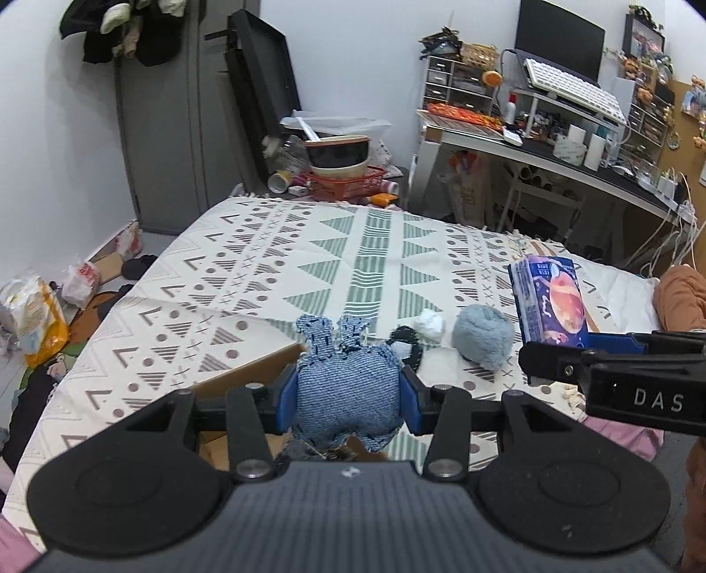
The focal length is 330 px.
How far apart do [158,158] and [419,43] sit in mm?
1225

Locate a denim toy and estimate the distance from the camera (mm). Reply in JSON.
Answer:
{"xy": [344, 397], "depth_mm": 130}

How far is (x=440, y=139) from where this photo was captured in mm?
650

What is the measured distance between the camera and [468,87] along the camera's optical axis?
31.43 inches

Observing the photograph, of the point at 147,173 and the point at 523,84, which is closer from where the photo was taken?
the point at 523,84

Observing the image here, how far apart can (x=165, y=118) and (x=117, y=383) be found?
1.275 m

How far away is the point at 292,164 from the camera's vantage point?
2.933ft

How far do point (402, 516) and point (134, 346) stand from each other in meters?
0.501

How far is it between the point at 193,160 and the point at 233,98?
0.632 meters

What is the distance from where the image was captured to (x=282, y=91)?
35.38 inches

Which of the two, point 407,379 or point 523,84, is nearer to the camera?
point 407,379

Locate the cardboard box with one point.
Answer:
[247, 379]

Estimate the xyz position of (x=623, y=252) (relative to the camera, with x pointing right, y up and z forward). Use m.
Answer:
(1.118, 0.171, 0.990)

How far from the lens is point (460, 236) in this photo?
2.259 feet

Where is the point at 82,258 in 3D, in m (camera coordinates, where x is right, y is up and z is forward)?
(-1.205, 0.158, 1.112)

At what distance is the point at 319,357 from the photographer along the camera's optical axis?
141 millimetres

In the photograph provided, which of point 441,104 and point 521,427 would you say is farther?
point 441,104

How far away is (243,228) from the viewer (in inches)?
26.30

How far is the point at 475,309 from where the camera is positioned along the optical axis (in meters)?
0.416
